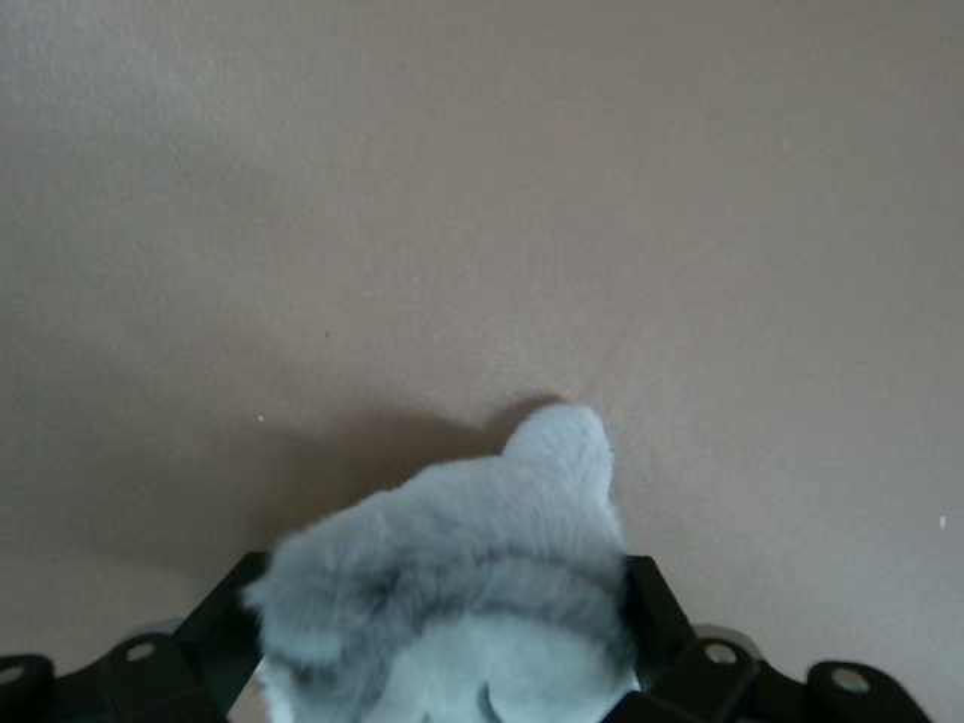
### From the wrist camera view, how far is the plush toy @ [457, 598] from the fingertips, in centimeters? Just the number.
3.9

